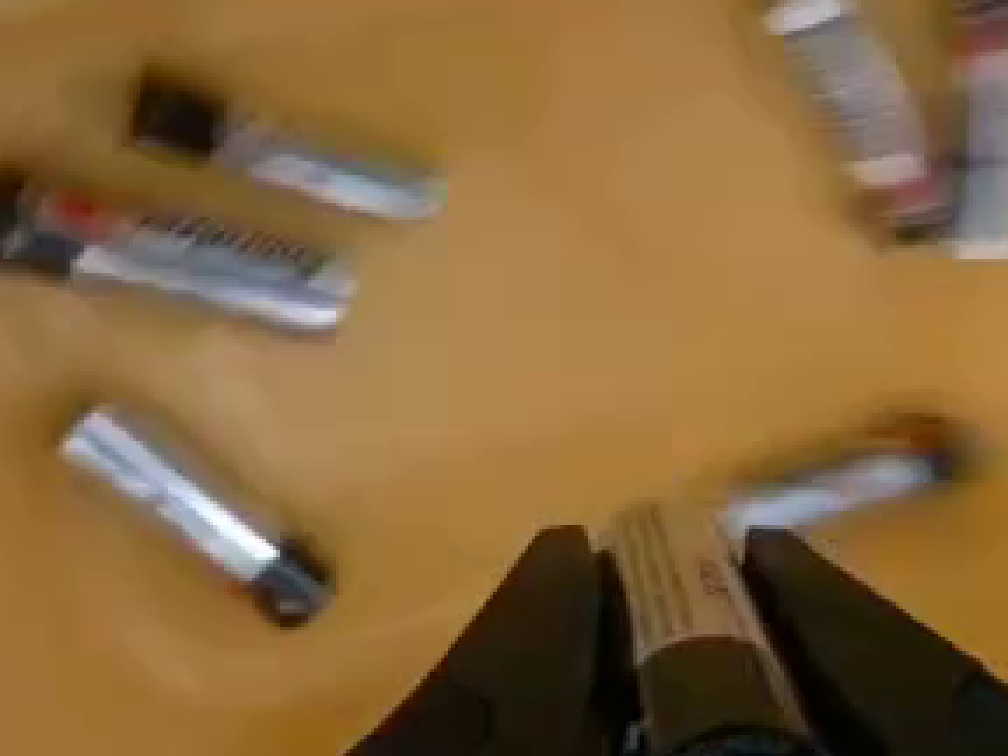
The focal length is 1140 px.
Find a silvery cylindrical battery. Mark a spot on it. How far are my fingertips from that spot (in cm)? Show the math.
Where the fingertips would meet: at (674, 595), depth ≈ 11.0 cm
Silvery cylindrical battery: at (134, 460), depth ≈ 18.0 cm
Forward = object depth - fingertip depth = 18.0 - 11.0 = 7.0 cm
Right of the fingertips ≈ -7.9 cm
Down from the fingertips ≈ -0.9 cm
Total distance = √(forward² + right² + down²) = √(7.0² + (-7.9)² + (-0.9)²) = 10.6 cm
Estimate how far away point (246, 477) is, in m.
0.193
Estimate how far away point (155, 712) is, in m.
0.193
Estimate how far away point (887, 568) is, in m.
0.217
